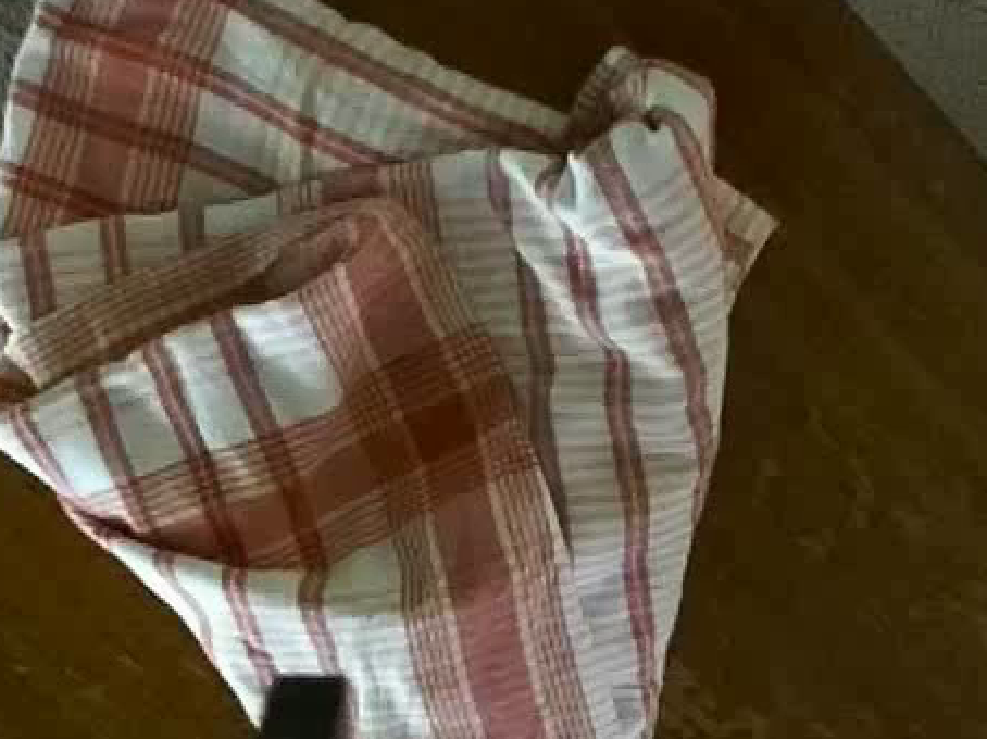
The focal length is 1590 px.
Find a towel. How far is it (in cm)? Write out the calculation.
Position in the image: (355, 277)
Edge pixels: (248, 716), (428, 57)
Apparent size = sqrt((428 - 248)^2 + (716 - 57)^2) = 683 px
Actual size ≈ 24.7 cm
Depth = focal length * actual size / apparent size = 1590 * 24.7 / 683 = 57.5 cm
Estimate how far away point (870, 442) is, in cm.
59.4
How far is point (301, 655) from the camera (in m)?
0.575
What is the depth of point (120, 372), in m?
0.567
